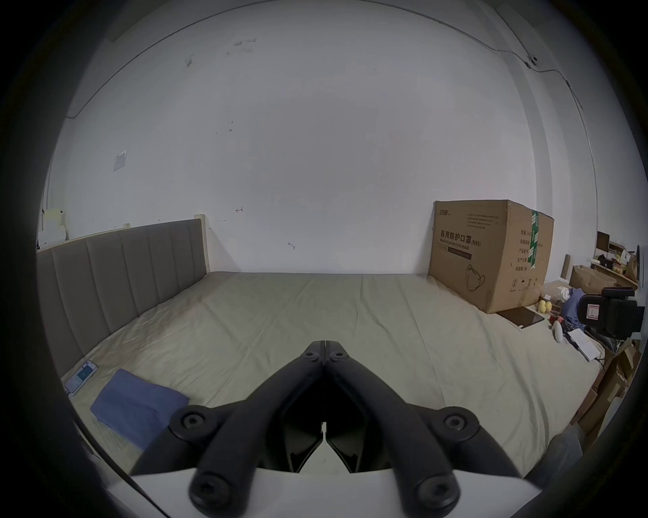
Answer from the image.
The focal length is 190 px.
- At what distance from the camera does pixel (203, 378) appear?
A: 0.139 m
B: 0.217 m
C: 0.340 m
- C: 0.340 m
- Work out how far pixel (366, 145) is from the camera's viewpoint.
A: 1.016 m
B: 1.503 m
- A: 1.016 m
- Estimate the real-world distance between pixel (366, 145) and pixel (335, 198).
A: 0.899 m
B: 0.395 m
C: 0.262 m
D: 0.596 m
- B: 0.395 m
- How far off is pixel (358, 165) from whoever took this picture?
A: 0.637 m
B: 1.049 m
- B: 1.049 m
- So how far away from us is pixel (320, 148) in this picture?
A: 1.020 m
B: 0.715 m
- A: 1.020 m
